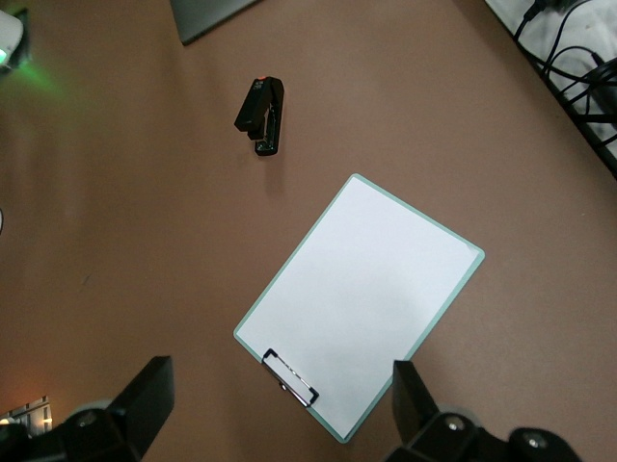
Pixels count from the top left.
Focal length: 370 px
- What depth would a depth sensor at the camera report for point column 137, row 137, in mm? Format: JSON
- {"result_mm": 750}
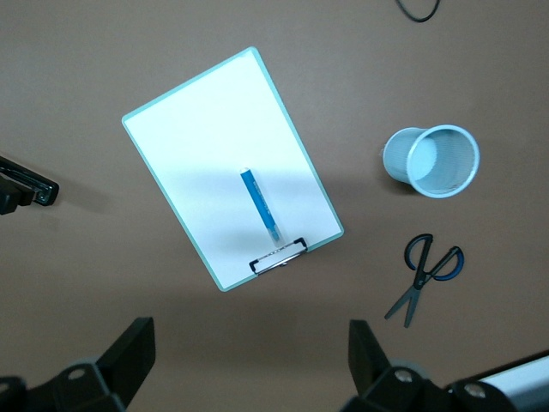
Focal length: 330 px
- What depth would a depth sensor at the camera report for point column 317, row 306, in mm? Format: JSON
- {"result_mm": 550}
